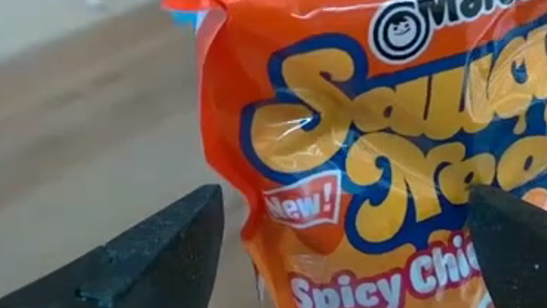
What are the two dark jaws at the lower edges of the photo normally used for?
They are normally used for gripping and holding objects.

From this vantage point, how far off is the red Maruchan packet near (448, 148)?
About 9.5 centimetres

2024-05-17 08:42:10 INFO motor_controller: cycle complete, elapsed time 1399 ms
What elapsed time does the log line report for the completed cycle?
1399 ms

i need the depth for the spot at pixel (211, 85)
About 8.7 centimetres

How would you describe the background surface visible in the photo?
It is a plain, blurred surface in greyish-brown tones.

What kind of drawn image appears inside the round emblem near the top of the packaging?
The round emblem contains a simple drawing of a smiling face with dark hair.

